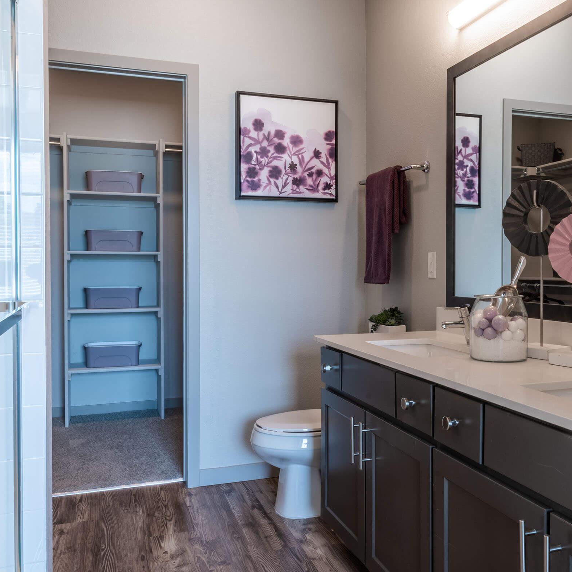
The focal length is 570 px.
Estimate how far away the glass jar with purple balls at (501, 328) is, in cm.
161.2
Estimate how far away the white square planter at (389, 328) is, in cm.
258.4
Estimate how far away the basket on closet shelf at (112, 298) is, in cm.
388.9
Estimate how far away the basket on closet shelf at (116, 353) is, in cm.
388.5
